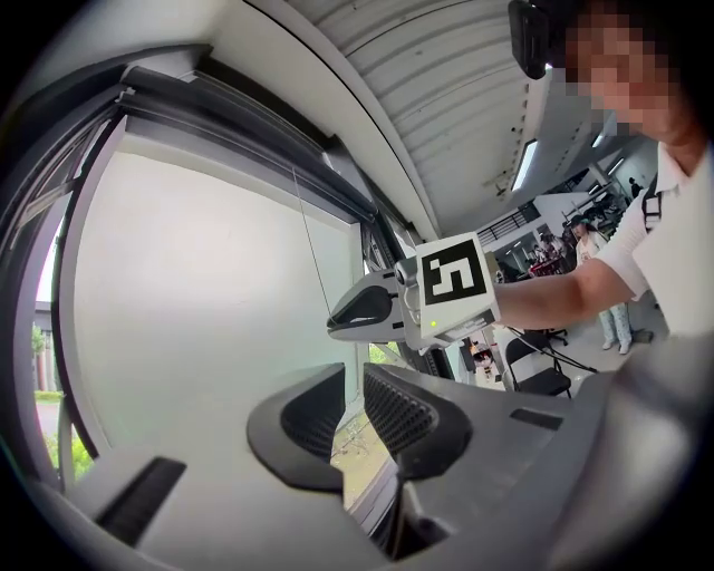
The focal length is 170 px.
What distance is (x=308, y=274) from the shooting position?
1.659ft

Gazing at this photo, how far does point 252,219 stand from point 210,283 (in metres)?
0.19

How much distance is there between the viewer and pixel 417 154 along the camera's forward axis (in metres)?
1.56

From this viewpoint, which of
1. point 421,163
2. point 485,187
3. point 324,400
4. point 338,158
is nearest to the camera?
point 324,400

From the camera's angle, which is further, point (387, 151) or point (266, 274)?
point (387, 151)

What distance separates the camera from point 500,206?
10.507 ft

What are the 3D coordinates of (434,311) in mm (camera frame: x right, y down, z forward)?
(64, 23, 127)

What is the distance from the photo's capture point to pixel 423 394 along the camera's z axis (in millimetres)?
65

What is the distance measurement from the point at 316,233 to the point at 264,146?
1.009 feet

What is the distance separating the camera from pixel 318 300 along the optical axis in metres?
0.53

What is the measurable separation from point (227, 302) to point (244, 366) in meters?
0.14

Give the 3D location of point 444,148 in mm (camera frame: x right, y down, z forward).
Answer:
(1055, -1583, 1523)

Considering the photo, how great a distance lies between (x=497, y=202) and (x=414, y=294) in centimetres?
469.3

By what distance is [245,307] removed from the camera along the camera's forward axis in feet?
1.10

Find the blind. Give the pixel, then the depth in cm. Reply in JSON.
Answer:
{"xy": [202, 280], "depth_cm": 26.3}

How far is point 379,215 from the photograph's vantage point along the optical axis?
701mm

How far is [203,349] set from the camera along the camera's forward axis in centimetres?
24.7

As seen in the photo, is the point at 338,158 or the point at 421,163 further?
the point at 421,163
